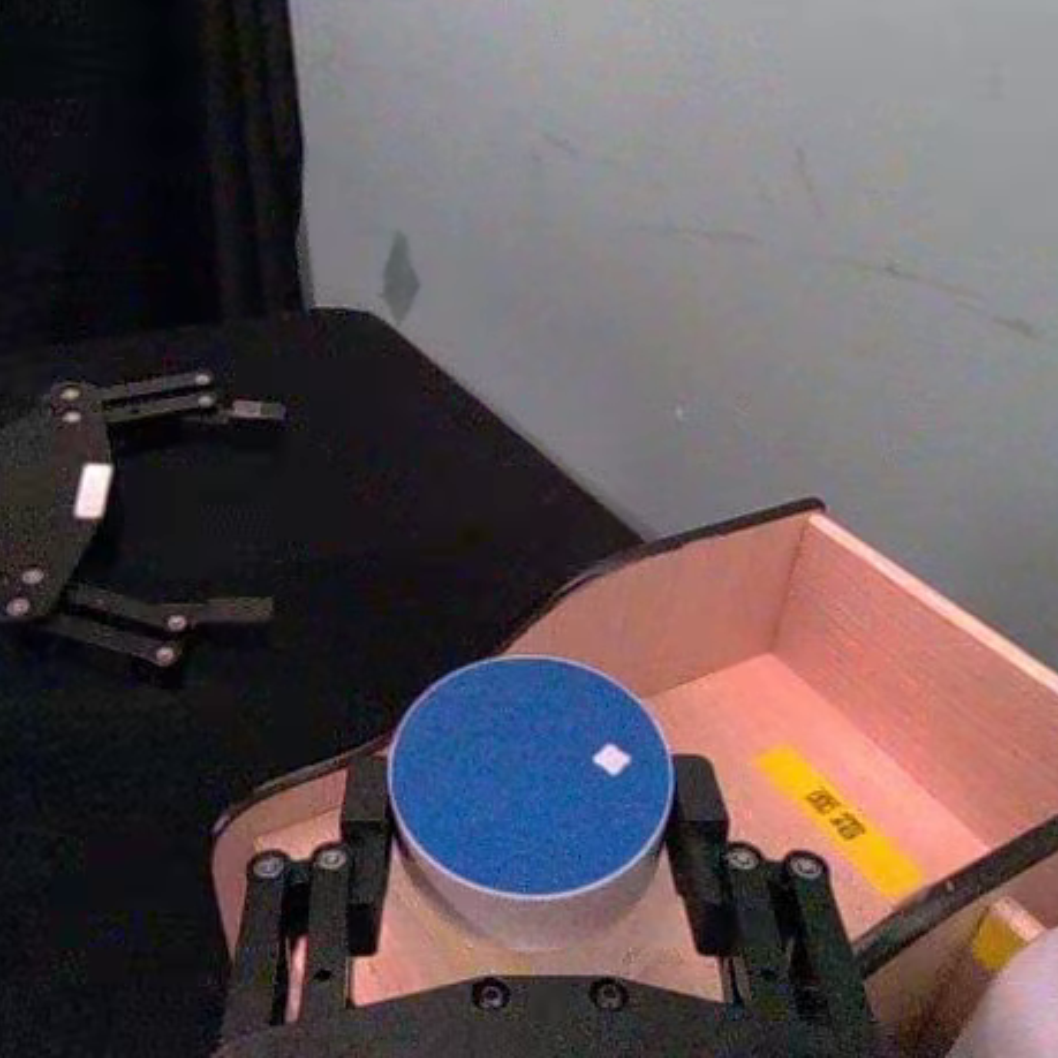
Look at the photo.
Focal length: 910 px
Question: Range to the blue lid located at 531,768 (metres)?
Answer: 0.150 metres from the camera.

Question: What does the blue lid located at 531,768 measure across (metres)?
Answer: I'd estimate 0.046 metres.

